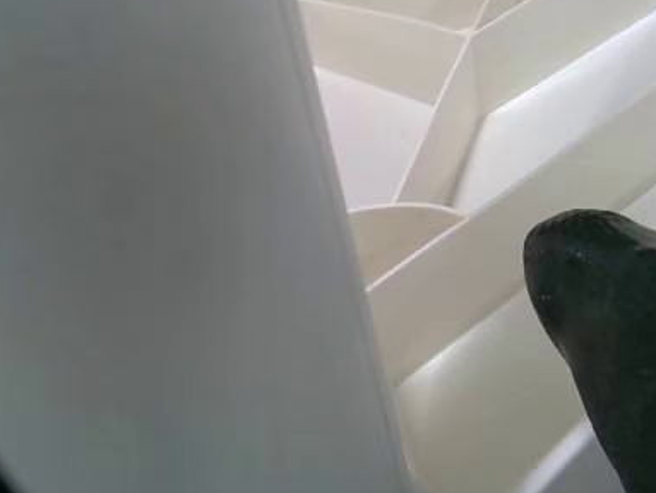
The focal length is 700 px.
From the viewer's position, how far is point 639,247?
0.277 ft

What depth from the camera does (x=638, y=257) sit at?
82 mm

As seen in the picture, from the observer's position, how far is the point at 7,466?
0.205 feet

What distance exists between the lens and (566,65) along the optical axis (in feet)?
0.731

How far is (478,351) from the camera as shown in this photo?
0.133 meters

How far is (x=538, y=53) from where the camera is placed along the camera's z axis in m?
0.210

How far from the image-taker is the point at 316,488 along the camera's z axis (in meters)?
0.073

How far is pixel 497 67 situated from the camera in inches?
7.84
